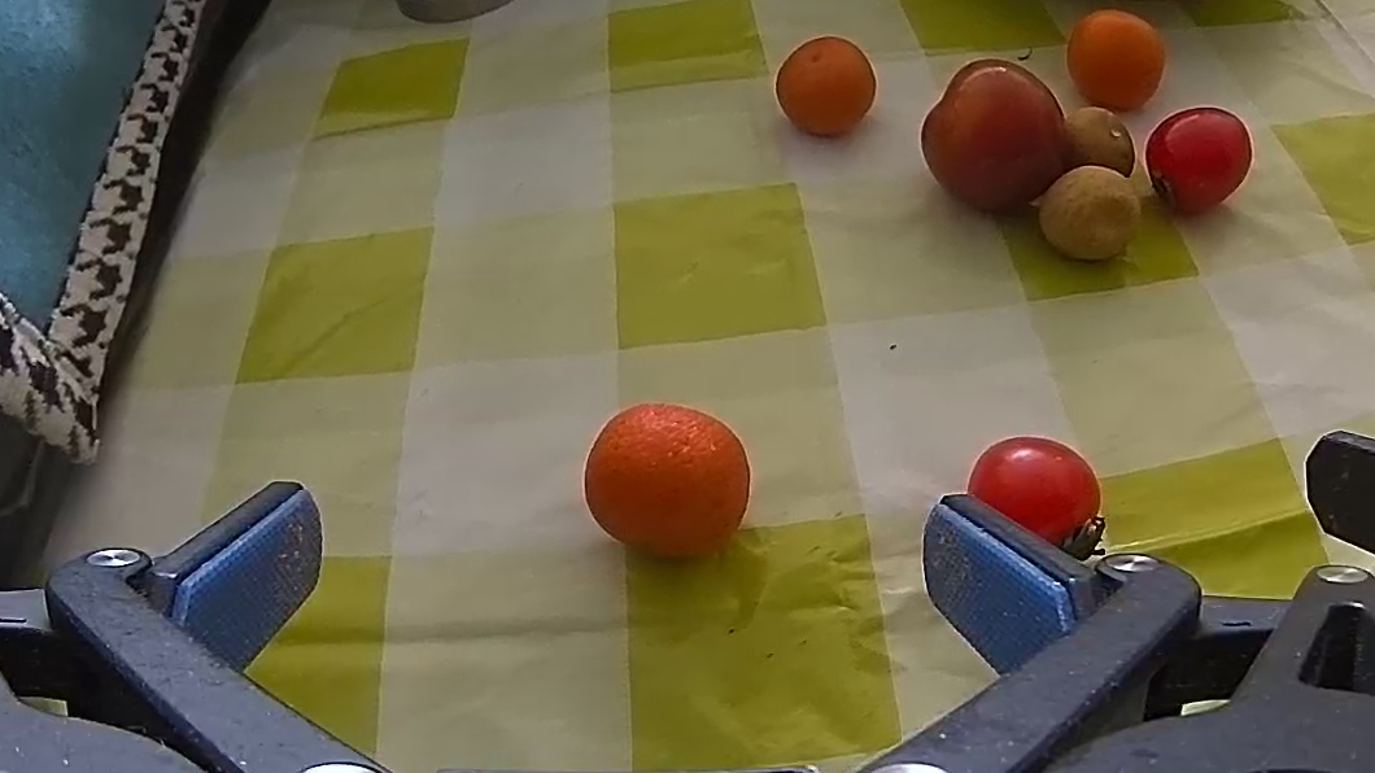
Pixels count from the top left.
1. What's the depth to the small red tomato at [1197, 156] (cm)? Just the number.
24.5
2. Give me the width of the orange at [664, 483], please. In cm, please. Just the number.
3.5
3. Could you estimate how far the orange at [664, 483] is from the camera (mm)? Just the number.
196
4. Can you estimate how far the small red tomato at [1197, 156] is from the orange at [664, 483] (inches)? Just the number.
7.1
